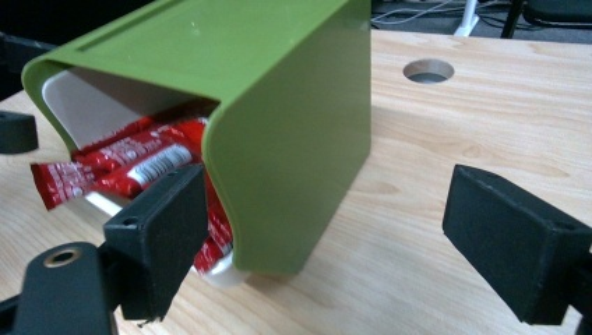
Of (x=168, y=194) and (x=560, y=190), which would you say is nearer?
(x=168, y=194)

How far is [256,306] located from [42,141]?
0.342 meters

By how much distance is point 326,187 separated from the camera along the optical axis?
186 mm

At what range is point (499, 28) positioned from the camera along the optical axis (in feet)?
5.008

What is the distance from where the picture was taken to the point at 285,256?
163 millimetres

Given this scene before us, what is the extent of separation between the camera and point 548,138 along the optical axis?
228 mm

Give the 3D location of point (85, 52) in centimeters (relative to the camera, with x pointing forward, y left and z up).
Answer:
(16.2, 11.3, 6.3)

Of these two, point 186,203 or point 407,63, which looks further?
point 407,63

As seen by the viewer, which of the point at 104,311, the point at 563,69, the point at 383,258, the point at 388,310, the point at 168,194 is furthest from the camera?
the point at 563,69

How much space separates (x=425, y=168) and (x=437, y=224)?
1.97 inches

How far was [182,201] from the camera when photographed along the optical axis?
0.262 ft

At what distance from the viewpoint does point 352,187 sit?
22.8 centimetres

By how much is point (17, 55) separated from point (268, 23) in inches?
7.56

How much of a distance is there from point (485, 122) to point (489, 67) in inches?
3.59

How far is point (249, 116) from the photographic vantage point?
10.6 cm

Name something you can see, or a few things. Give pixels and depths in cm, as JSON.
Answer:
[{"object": "white inner tray", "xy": [83, 112], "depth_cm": 17.5}]

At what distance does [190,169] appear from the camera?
91mm

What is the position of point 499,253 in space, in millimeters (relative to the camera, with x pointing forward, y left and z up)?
(75, -51, -21)
